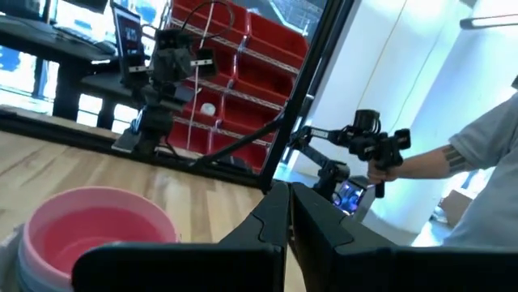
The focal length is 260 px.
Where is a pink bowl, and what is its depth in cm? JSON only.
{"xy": [91, 217], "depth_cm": 33.2}
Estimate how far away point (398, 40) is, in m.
2.73
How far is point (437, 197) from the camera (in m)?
2.99
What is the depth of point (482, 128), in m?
0.67
